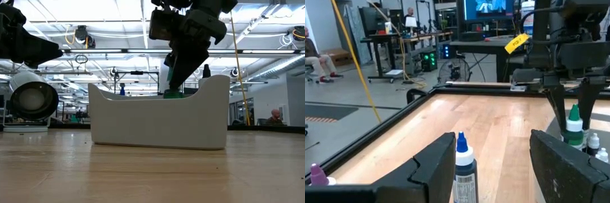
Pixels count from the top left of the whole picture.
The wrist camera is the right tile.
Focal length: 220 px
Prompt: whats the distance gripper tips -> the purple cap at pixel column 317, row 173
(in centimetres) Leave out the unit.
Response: 21.3

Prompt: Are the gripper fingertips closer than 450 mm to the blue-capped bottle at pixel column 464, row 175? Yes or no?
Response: Yes

